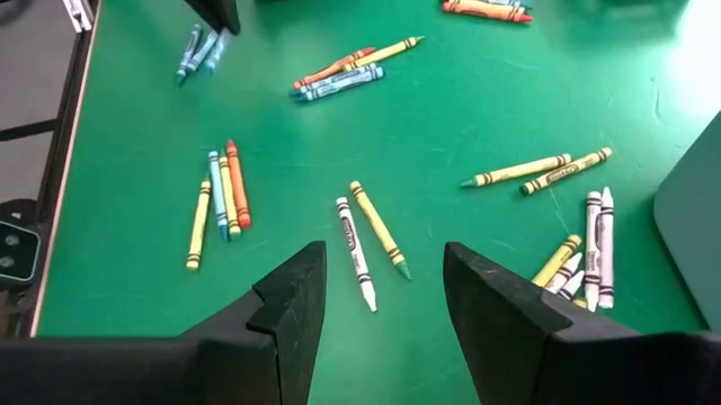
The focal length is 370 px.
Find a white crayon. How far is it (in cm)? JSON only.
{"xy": [341, 203], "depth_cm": 29.6}
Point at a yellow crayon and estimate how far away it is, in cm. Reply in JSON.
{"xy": [592, 159], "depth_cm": 28.8}
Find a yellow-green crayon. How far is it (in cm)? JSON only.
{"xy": [204, 198], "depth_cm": 31.2}
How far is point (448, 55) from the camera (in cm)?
36.2
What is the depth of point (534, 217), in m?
0.278
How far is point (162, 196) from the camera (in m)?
0.325
